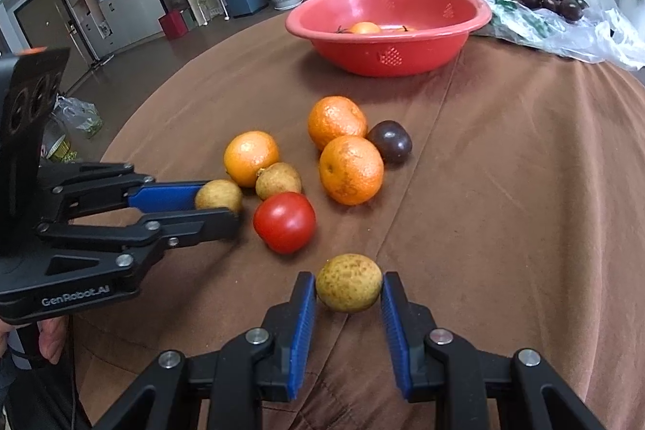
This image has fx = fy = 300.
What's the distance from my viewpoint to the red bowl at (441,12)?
27.2 centimeters.

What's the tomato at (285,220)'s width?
3.0 centimeters.

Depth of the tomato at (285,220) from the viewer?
14.4 centimeters.

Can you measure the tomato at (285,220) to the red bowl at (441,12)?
29.3 centimeters.

